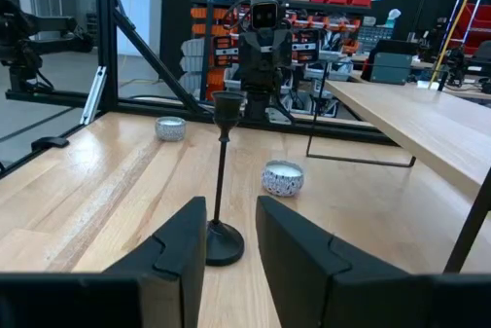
Find the true width of the small round patterned candle bowl at pixel (x=283, y=173). Measure in centimeters. 5.9 centimetres
The small round patterned candle bowl at pixel (x=283, y=173) or the black holder at pixel (x=225, y=239), which one's closer? The black holder
